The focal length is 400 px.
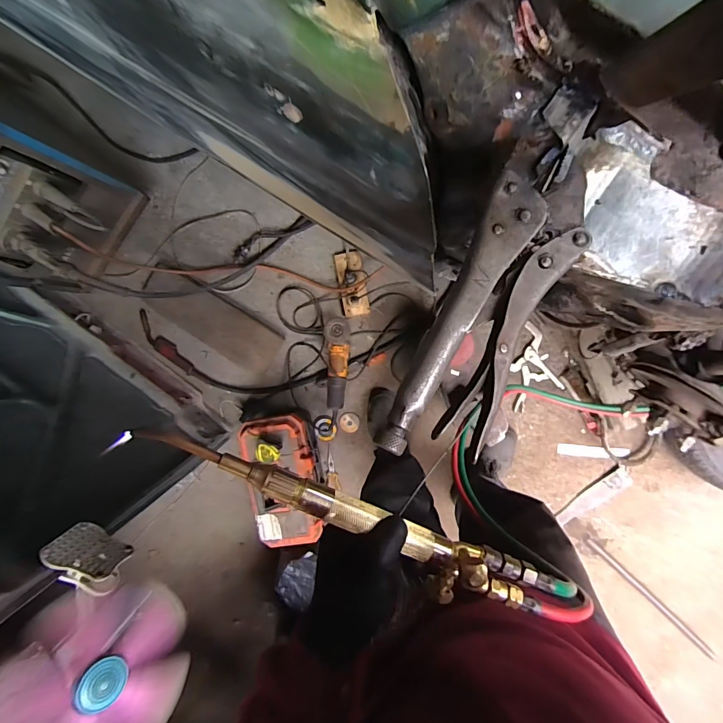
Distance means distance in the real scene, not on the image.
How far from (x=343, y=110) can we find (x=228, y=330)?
1147 mm

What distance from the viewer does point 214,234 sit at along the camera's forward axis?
1.32 metres

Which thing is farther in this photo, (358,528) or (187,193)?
(187,193)

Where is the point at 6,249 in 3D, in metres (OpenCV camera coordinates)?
(-0.892, -0.281, 1.004)

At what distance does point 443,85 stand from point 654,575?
5.405 feet

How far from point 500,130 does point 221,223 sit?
1.22 metres

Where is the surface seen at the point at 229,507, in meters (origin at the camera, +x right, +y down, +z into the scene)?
(-0.467, 0.517, 1.412)

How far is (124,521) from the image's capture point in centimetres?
87.3

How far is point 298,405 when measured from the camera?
51.04 inches

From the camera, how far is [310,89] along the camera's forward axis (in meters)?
0.26

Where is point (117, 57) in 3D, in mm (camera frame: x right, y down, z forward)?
(-242, -300, 394)

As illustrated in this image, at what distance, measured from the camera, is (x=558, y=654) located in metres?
0.36

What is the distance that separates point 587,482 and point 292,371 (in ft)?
3.32

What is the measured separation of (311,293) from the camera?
4.238ft

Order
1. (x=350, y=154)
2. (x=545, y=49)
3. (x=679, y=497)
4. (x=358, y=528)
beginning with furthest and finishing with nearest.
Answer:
(x=679, y=497) > (x=358, y=528) > (x=350, y=154) > (x=545, y=49)

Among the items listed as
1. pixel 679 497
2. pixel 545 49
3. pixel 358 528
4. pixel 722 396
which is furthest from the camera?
pixel 679 497

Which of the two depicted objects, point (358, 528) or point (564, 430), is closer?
point (358, 528)

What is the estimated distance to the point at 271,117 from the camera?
316 millimetres

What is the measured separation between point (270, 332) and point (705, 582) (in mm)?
1628

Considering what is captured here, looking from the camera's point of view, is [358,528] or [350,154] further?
[358,528]

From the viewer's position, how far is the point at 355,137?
0.891ft

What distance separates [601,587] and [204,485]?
1.40m

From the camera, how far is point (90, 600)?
731 millimetres
